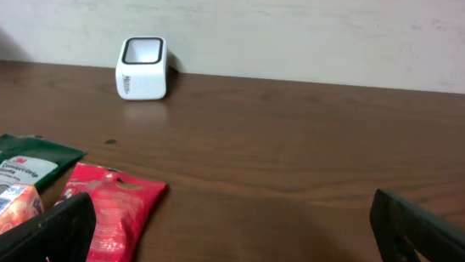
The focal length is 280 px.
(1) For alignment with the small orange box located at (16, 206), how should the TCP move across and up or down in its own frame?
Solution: left 7.3 in, then down 3.9 in
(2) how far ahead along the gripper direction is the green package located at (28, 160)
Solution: around 8.3 in
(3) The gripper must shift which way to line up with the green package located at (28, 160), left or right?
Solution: left
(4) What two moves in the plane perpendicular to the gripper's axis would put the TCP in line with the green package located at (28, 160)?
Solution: left 9.8 in, then down 4.7 in
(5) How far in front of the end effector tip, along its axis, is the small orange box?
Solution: around 4.3 in
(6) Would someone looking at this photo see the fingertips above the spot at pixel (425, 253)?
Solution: yes
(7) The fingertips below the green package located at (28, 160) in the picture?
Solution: yes
